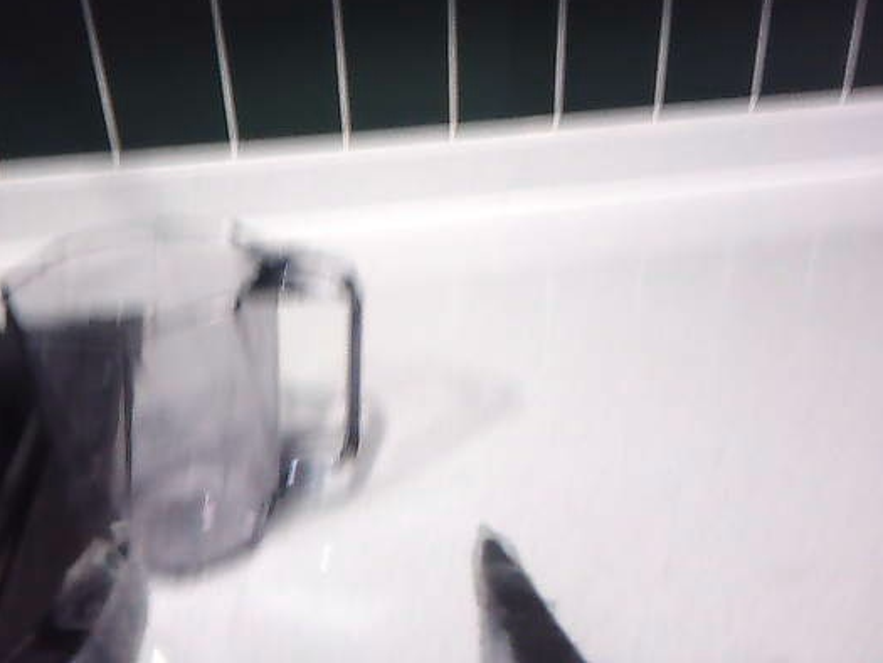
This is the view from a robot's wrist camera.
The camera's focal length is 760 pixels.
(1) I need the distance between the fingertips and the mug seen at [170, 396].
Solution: 146 mm
